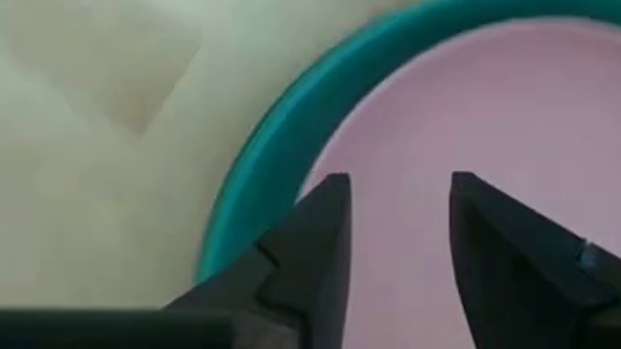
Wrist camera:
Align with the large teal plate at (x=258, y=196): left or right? left
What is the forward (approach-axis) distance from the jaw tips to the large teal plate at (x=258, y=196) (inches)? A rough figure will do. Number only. 3
